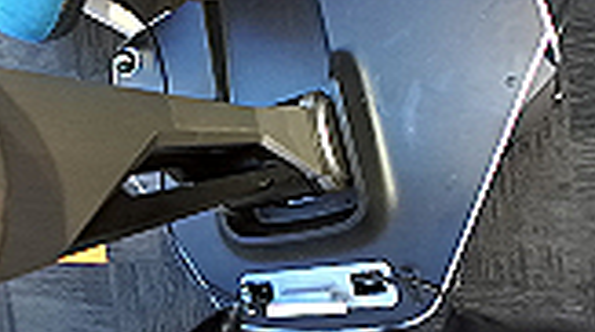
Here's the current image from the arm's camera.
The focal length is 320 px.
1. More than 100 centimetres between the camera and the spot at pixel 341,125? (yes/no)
No.
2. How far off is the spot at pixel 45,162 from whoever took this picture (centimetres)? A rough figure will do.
12 centimetres.
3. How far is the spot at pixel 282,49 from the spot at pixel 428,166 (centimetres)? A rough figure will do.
28 centimetres.
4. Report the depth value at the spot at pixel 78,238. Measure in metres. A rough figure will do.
0.13 metres.
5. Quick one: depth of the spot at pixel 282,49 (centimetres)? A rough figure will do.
51 centimetres.
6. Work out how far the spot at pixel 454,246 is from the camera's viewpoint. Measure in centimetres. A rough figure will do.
37 centimetres.
